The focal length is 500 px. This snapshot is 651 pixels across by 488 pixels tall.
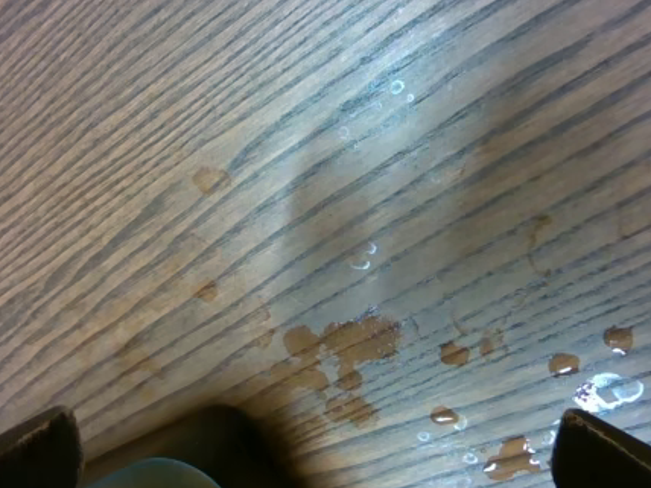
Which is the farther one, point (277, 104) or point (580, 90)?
point (277, 104)

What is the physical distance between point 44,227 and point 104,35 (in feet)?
0.273

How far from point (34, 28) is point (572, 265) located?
20.8 centimetres

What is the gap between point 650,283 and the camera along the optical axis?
0.156 meters

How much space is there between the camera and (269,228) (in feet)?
0.593

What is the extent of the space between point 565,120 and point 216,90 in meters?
0.113

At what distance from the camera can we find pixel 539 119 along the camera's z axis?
0.496 feet

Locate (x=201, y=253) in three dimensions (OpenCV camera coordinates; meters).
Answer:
(-0.048, 0.004, 0.190)

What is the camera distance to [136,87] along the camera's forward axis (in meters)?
0.178

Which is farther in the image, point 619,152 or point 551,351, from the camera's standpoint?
point 551,351

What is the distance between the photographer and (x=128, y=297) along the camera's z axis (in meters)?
0.204

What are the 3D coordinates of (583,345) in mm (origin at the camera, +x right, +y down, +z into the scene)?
(86, 34, 166)

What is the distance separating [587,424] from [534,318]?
86 mm

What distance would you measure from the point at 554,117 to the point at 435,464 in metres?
0.133

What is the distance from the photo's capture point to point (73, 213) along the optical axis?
199 mm

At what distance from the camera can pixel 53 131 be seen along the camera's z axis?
191 millimetres

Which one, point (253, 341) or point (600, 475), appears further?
point (253, 341)

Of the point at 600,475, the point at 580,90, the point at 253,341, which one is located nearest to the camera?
the point at 600,475

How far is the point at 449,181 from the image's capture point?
162mm

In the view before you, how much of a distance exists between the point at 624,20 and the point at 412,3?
59 mm

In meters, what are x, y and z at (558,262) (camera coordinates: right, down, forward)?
(0.075, 0.006, 0.161)

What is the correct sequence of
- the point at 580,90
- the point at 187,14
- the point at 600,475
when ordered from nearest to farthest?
1. the point at 600,475
2. the point at 580,90
3. the point at 187,14

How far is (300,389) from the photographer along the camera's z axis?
0.644 feet
